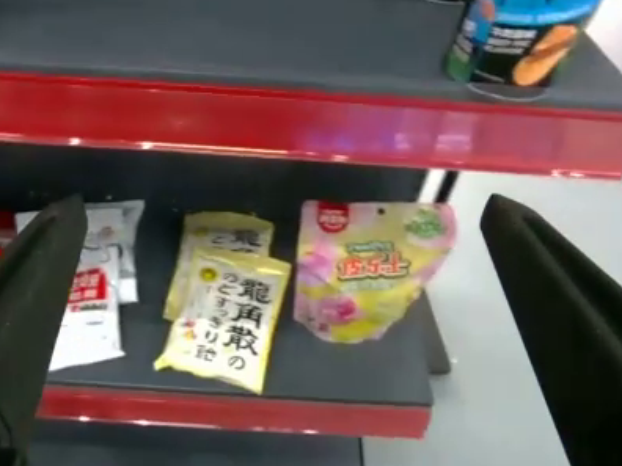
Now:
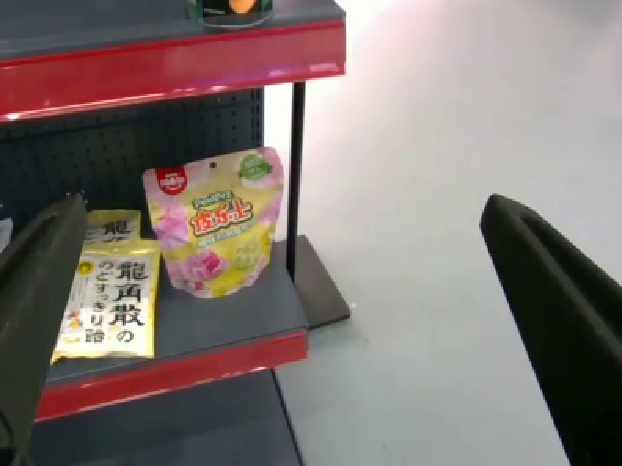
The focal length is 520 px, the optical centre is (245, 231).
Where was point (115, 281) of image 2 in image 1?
[236, 298]
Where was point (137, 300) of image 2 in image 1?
[256, 325]
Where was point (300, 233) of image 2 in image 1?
hidden
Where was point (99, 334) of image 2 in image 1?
[211, 353]
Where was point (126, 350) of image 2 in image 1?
[234, 378]
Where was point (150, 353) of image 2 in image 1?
[258, 388]
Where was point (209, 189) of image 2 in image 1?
[370, 235]
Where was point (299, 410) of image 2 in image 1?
[373, 458]
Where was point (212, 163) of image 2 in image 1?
[381, 210]
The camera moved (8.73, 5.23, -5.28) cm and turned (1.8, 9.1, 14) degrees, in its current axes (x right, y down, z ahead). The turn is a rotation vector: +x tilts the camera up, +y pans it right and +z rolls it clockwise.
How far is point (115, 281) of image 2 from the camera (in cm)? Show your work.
In image 1: (236, 298)
Lens distortion: small
Without the rotation = (236, 298) rotated by (-1.8, -9.1, -14) degrees = (172, 326)
Shift in x = 172 - 115 = 57 px
Pixels from centre = 172 - 245 = -73 px
Depth = (focal length * move right - pixels from centre * move ahead) / shift = (520 * 8.73 - (-73) * (-5.28)) / 57 = (4539.6 - 385.44) / 57 = 4154.16 / 57 = 72.9 cm
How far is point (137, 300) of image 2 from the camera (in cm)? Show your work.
In image 1: (256, 325)
Lens distortion: small
Without the rotation = (256, 325) rotated by (-1.8, -9.1, -14) degrees = (198, 347)
Shift in x = 198 - 137 = 61 px
Pixels from centre = 198 - 245 = -47 px
Depth = (focal length * move right - pixels from centre * move ahead) / shift = (520 * 8.73 - (-47) * (-5.28)) / 61 = (4539.6 - 248.16) / 61 = 4291.44 / 61 = 70.4 cm
